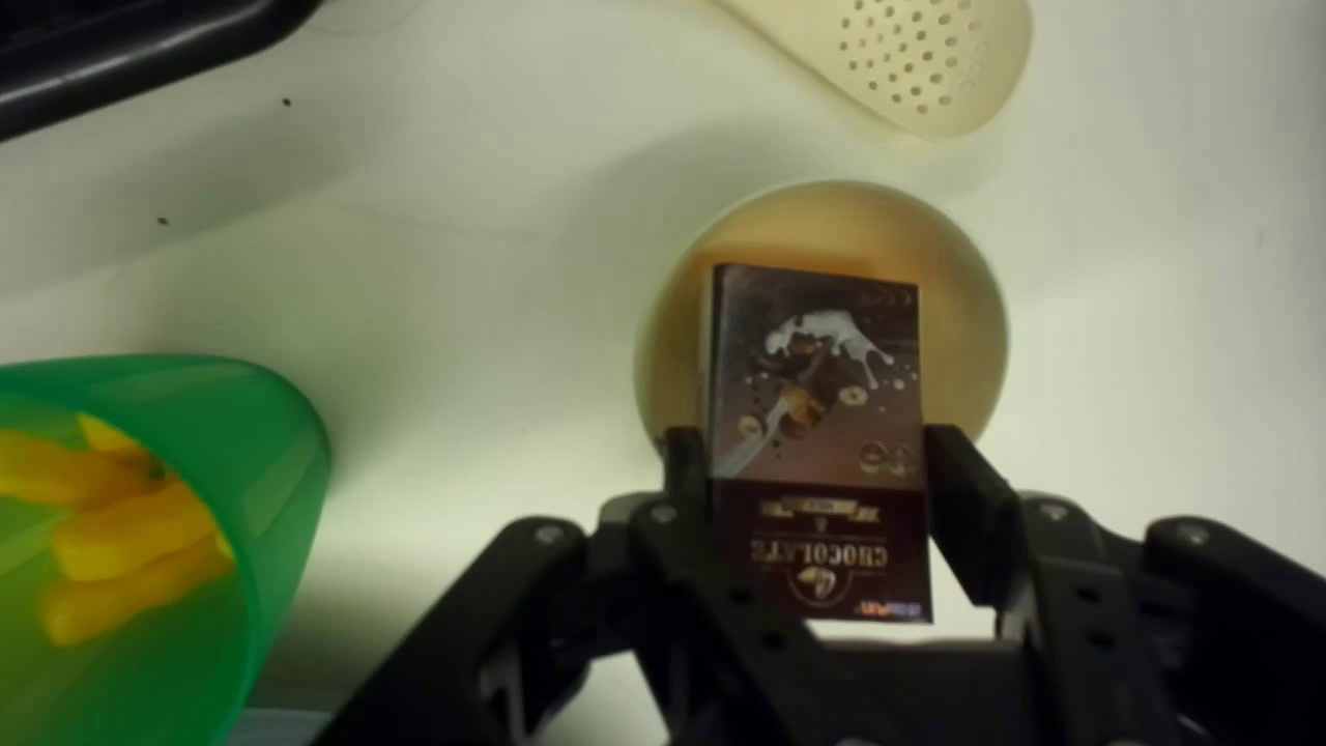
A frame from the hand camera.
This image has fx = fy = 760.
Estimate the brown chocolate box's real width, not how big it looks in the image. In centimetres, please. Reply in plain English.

I'd put it at 4 centimeters.

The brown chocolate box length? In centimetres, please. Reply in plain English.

It comes to about 7 centimeters.

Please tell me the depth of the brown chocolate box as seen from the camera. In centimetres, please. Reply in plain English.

Estimated at 15 centimeters.

